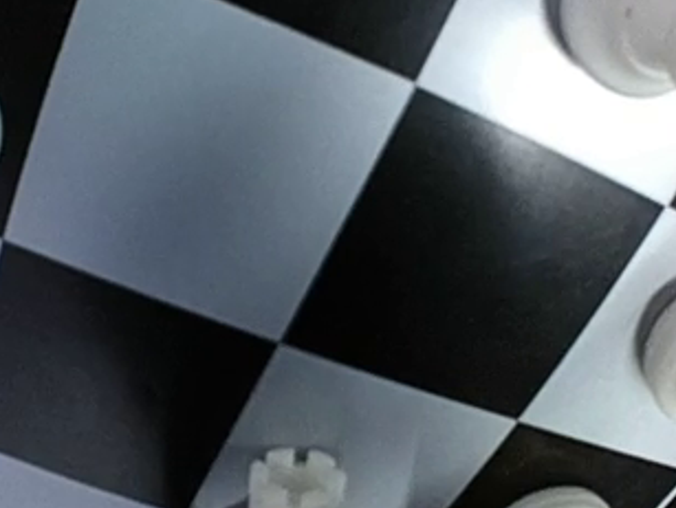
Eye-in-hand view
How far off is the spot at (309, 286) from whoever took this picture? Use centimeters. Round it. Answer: 8 centimeters
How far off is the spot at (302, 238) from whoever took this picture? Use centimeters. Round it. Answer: 8 centimeters
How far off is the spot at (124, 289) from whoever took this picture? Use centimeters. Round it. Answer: 8 centimeters
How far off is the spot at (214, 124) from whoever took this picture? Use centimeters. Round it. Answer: 7 centimeters
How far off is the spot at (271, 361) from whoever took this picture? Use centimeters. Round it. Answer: 8 centimeters
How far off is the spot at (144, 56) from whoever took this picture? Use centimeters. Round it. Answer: 7 centimeters
